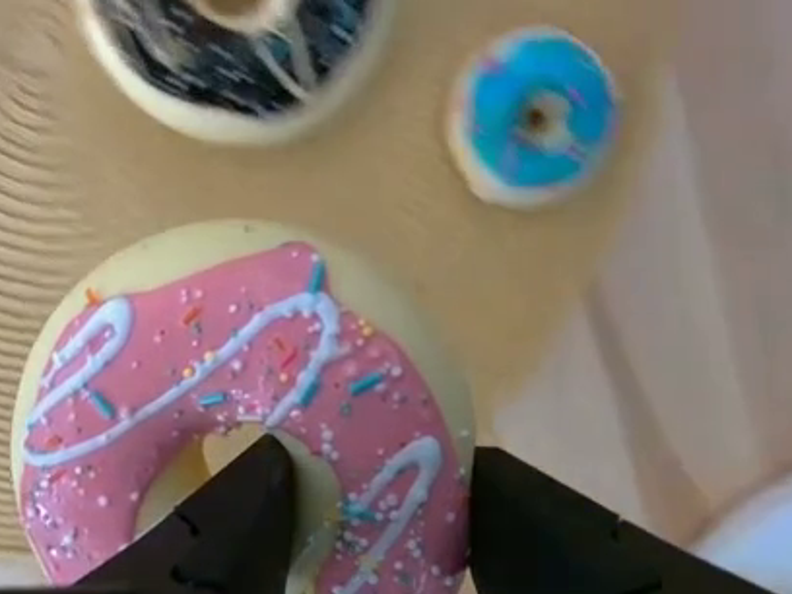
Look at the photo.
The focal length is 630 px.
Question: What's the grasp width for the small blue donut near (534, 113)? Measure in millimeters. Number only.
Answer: 49

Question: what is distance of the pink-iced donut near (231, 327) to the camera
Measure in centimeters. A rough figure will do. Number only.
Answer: 9

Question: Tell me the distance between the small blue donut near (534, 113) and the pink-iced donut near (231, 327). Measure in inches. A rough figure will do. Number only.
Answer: 5

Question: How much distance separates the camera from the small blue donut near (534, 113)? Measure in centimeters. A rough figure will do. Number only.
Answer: 18

